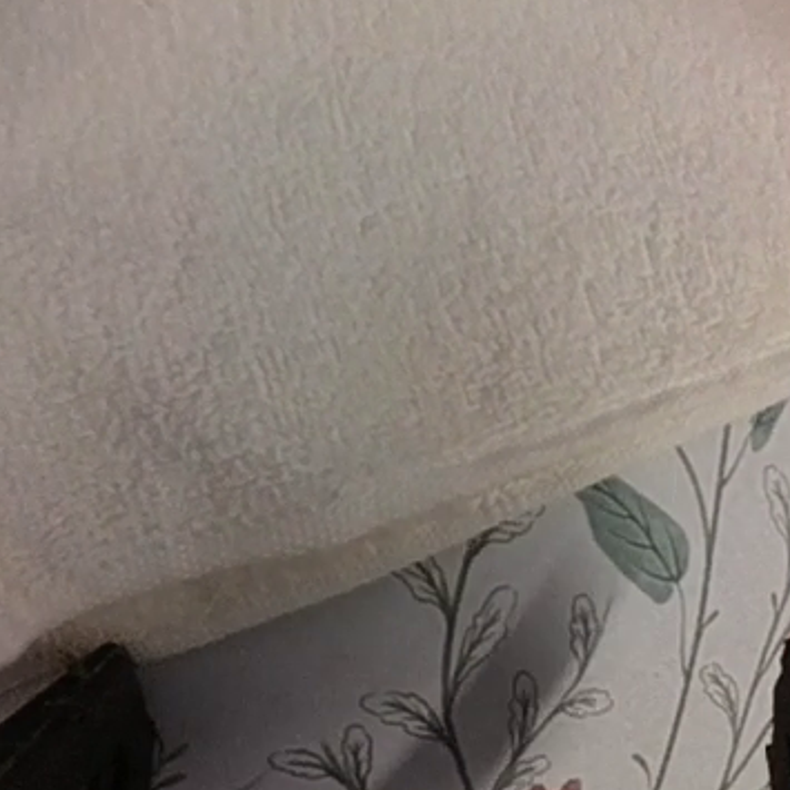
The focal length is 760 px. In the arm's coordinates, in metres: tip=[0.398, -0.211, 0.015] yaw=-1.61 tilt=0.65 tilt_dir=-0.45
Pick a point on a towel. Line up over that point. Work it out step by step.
Towel: at (352, 192)
Where the gripper would land: (429, 664)
Error right in the image: about -0.014 m
Error up in the image: about 0.072 m
Image right, in the arm's axes = (cos(yaw), sin(yaw)) = (cos(-1.61), sin(-1.61)) = (-0.039, -0.999)
Image up, in the arm's axes = (-sin(yaw), cos(yaw)) = (0.999, -0.039)
Move = error right * image right + error up * image up = -0.014 * (-0.039, -0.999) + 0.072 * (0.999, -0.039) = (0.072, 0.011) m
New position = tip + move = (0.398, -0.211) + (0.072, 0.011) = (0.470, -0.200) m
Length of the move = sqrt(0.072^2 + 0.011^2) = 0.073 m
Lined up already (within 0.02 m)? 0.073 >= 0.02, so no
